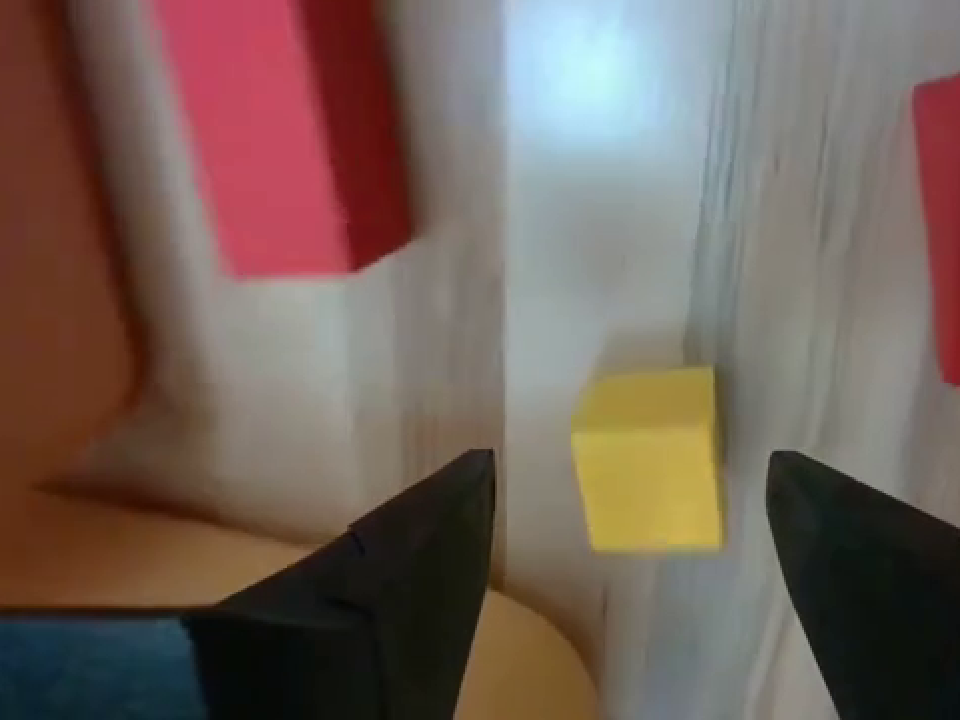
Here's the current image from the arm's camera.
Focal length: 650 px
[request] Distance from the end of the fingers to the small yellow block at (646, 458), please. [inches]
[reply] My estimate: 1 inch.
